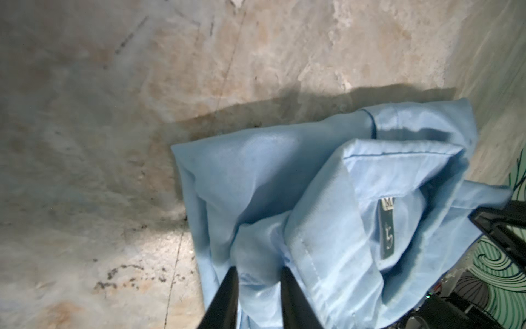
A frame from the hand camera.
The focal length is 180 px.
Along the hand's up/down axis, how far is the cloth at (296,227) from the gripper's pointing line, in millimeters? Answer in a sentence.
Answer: The cloth at (296,227) is 30 mm up.
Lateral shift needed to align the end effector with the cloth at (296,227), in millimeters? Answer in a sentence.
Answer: It's 17 mm to the right.
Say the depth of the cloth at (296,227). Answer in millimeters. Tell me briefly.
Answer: 80 mm, roughly.
